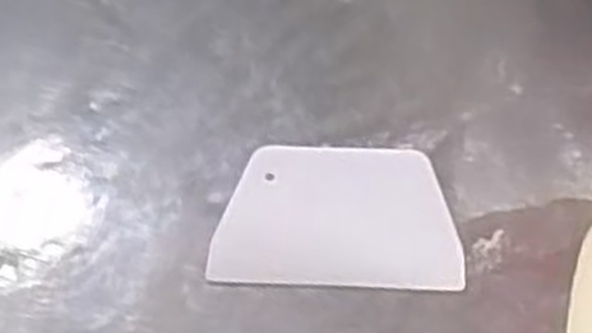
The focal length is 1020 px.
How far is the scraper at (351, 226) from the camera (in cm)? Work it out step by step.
Endpoints: (210, 241), (463, 249)
Physical span ≈ 15.5 cm
Span in the image = √((463 - 210)² + (249 - 241)²) = 253 px
Depth = focal length × physical span / span in the image = 1020 × 15.5 / 253 = 62.5 cm
